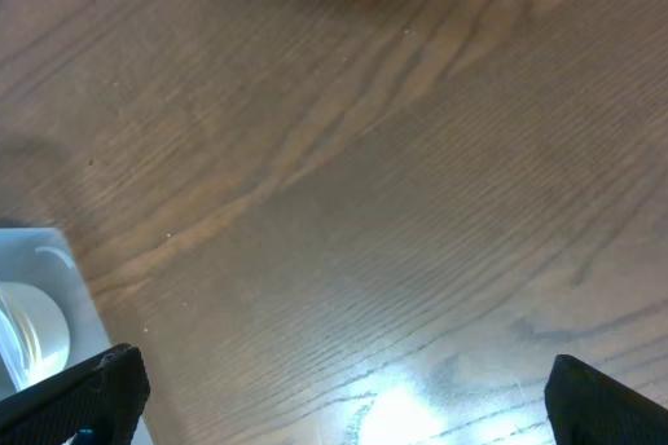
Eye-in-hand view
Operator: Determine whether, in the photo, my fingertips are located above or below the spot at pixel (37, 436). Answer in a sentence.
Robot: The fingertips appear above the spot at pixel (37, 436) in the photo.
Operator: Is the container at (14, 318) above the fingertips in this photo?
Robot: Yes.
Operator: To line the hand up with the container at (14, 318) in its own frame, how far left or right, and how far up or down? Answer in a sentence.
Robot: Move the gripper 21.8 centimeters to the left and 9.7 centimeters down.
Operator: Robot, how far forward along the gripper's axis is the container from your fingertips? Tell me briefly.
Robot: Approximately 15.5 centimeters.
